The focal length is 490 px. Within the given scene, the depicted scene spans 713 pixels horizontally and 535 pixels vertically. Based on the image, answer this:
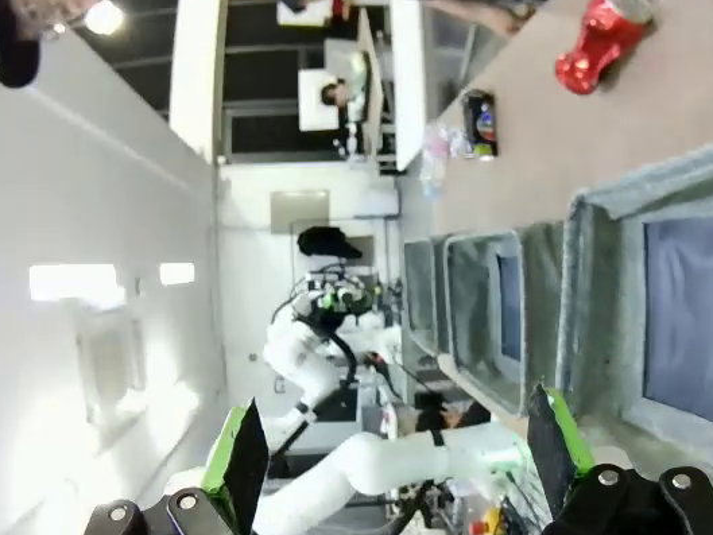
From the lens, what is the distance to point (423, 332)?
1.12 m

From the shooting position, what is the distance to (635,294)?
0.40m

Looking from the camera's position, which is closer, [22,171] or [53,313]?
[22,171]

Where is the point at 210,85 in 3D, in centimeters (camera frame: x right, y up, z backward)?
(-193.4, 239.6, -602.4)

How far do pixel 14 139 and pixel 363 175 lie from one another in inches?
187.97

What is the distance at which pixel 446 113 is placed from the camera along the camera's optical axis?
3.369ft

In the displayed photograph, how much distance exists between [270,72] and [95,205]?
4.01m

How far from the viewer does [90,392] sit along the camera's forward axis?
2.75 m

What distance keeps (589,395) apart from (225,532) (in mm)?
413

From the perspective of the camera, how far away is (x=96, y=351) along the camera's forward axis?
2.91 meters

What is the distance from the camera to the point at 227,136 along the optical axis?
250.73 inches

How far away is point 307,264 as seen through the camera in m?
6.30

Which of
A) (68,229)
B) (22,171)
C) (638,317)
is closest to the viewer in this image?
(638,317)

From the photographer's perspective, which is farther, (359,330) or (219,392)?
(219,392)

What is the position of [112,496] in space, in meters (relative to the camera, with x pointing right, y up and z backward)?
(-1.629, -1.490, -2.730)

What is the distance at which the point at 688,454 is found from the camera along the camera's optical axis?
302 millimetres

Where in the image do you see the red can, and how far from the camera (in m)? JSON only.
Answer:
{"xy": [600, 35], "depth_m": 0.366}

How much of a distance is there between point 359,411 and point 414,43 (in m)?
2.46
